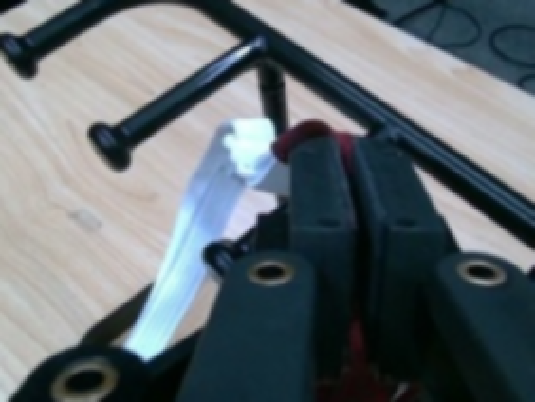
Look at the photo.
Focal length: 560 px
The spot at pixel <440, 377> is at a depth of 7.3 cm.
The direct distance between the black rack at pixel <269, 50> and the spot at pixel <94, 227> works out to 23.3 cm.
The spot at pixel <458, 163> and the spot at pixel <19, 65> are 11.6 cm apart.
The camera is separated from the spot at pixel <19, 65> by 15.2 cm.
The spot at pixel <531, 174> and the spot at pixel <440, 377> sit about 31.4 cm from each other.
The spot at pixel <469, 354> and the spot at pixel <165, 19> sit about 44.7 cm from each other.
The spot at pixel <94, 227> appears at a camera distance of 34.5 cm.
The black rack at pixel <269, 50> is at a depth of 14.3 cm.
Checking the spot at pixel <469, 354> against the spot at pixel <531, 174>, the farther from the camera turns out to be the spot at pixel <531, 174>.
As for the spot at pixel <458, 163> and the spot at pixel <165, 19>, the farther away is the spot at pixel <165, 19>.
